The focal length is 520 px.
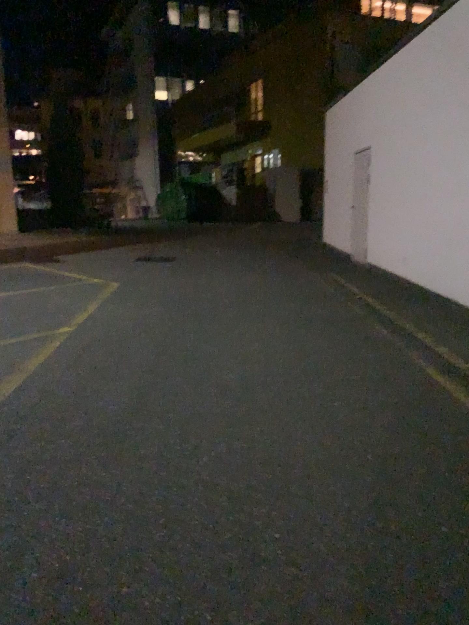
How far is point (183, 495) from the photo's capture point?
8.18 feet

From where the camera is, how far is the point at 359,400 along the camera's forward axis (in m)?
3.66

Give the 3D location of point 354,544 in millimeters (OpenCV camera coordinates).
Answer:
(499, 988, 2160)

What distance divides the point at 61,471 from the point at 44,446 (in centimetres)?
32

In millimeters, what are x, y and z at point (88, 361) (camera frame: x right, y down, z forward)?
(-1231, 472, 4418)

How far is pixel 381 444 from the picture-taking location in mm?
3031

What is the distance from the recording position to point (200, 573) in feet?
6.52

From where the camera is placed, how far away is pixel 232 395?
3727mm

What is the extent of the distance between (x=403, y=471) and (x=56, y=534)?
173cm

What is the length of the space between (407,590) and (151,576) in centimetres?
95

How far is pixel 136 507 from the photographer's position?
239cm

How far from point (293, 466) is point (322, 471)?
0.16 m

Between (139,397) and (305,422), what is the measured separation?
1.18m

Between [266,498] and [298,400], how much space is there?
123 cm

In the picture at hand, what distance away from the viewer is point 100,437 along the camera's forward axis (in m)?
3.08

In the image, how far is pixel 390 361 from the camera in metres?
4.47

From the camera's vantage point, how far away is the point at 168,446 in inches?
117

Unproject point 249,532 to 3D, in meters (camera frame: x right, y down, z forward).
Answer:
(0.07, 0.97, 2.23)
